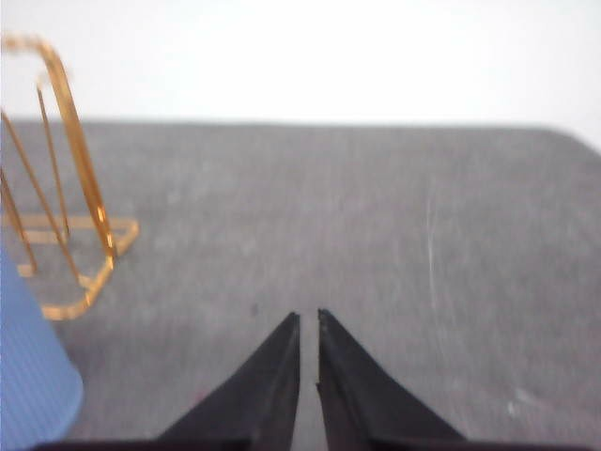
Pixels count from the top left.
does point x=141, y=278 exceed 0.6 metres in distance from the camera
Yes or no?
no
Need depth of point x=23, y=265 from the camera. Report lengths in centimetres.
35.9
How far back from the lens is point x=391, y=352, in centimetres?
28.4
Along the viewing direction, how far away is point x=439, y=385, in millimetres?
261
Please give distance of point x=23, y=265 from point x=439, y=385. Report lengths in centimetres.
34.1
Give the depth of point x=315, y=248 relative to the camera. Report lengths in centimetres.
38.7
